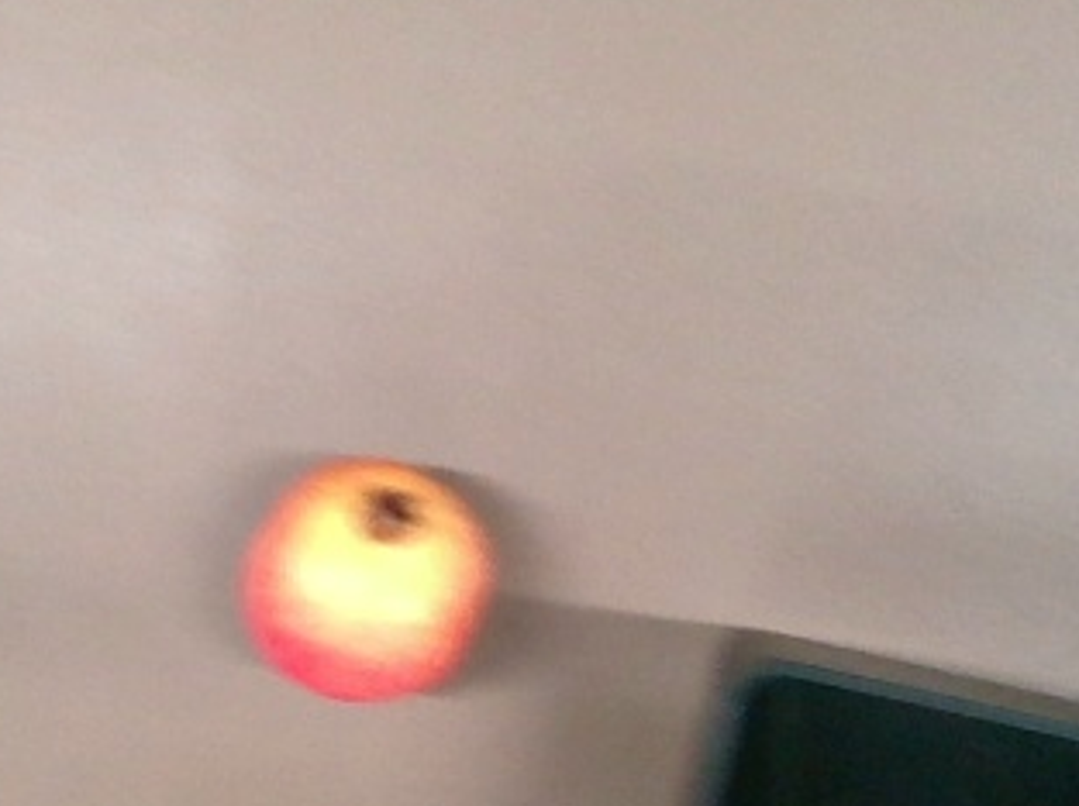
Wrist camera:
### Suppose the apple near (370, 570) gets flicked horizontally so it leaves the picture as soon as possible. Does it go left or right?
left

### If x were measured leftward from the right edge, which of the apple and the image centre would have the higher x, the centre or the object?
the object

